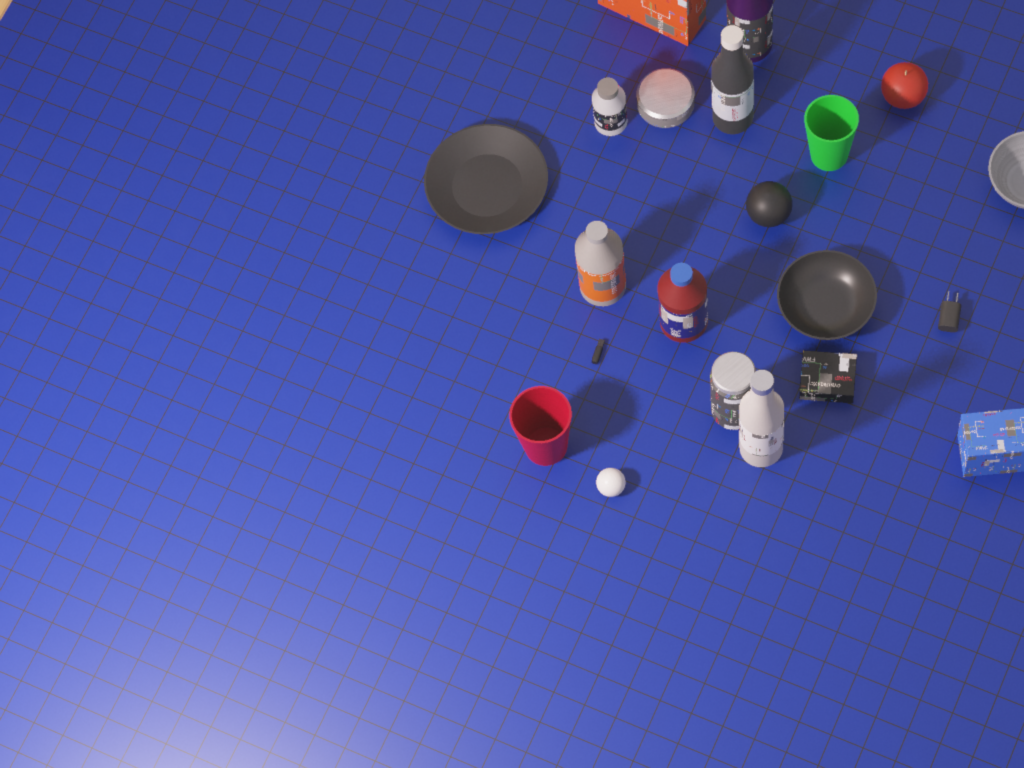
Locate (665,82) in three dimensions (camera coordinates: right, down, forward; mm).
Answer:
(225, -442, 3919)

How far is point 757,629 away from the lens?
11.836ft

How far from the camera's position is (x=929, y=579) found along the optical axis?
3.62 meters

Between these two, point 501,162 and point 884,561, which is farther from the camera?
point 501,162

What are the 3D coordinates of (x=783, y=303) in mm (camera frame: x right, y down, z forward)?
(383, -114, 3771)

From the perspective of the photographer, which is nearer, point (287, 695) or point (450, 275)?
point (287, 695)

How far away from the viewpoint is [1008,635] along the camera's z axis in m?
3.58

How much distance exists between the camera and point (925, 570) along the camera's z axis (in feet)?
11.88

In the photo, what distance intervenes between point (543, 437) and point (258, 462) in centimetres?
40.4

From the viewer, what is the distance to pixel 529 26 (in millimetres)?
4017

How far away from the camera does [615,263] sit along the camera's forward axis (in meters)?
3.71

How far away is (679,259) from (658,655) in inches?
23.45

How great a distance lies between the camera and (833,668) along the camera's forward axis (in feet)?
11.74

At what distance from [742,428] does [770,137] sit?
51.7cm

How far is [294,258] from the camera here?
153.20 inches

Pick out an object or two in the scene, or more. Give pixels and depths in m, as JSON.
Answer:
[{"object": "bottle", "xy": [600, 264], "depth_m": 3.706}]

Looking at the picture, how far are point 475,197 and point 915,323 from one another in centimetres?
66.4

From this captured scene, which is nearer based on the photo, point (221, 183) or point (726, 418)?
point (726, 418)
